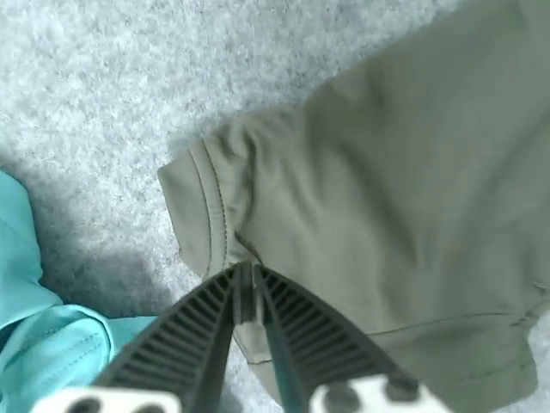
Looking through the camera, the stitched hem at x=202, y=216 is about 0.197 m away.
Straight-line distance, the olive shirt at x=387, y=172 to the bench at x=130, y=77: 0.138 m.
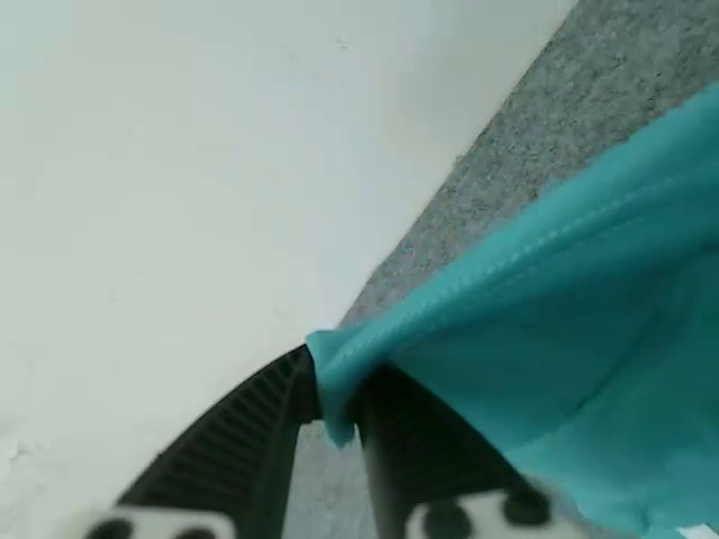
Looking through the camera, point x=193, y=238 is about 0.355 m away.
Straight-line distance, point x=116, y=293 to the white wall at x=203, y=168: 0.112 m.
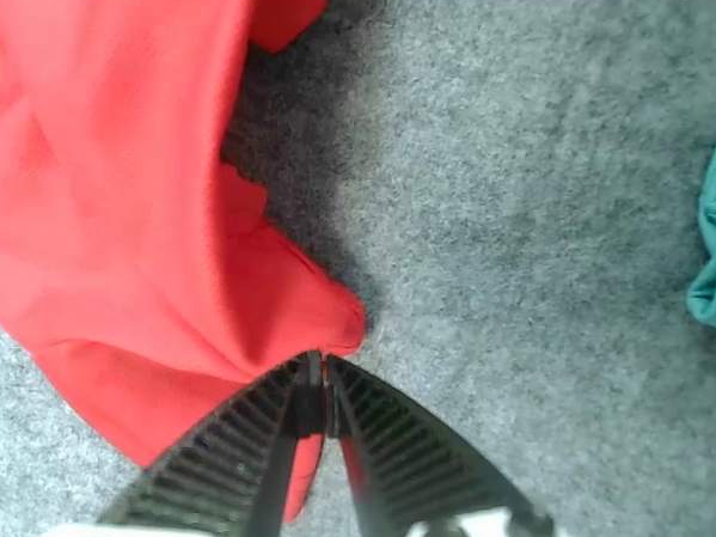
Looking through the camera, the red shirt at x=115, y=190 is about 0.150 m away.
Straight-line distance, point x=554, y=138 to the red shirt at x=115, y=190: 0.134 m.
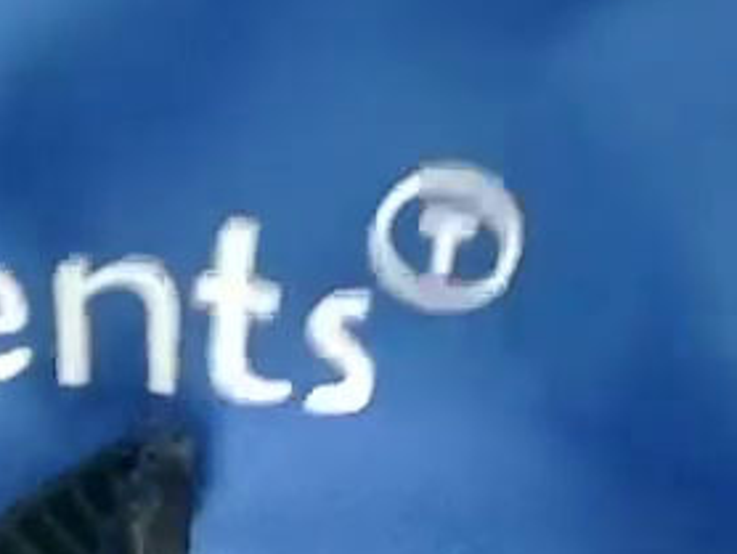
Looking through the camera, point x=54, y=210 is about 0.112 m away.
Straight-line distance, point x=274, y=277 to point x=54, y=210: 0.022 m.
